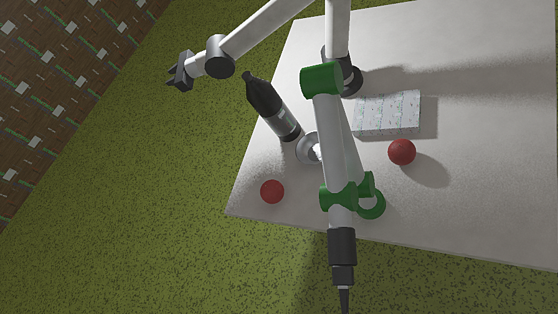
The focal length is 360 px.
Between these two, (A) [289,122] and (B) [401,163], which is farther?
(A) [289,122]

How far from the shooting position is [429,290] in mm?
1477

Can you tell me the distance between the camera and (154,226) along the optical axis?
7.641 ft

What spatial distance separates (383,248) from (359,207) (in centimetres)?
74.8

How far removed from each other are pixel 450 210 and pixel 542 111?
35.5 cm

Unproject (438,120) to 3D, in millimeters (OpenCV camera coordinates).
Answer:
(464, -106, 1050)

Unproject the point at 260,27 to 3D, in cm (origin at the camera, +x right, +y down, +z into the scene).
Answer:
(-5.3, -35.8, 99.9)

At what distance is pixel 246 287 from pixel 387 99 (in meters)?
1.22

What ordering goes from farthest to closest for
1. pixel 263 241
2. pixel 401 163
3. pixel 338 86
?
pixel 263 241, pixel 401 163, pixel 338 86

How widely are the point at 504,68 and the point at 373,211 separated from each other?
1.866 feet

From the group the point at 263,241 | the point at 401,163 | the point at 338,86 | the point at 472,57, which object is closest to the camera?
the point at 338,86

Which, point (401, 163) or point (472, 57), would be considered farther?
point (472, 57)

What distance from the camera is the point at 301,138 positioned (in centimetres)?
119.1

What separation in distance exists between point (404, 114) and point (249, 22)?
0.52 metres

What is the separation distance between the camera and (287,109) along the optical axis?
117.1 cm

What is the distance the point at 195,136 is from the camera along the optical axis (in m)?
2.58

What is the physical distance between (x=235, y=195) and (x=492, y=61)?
901mm

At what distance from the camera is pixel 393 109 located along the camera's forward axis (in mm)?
1095

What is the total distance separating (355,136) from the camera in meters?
1.15

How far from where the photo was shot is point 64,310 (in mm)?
2319

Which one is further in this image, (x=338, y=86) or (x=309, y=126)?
(x=309, y=126)

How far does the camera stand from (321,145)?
758mm

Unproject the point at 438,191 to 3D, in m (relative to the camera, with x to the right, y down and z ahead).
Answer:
(0.422, 0.091, 0.952)
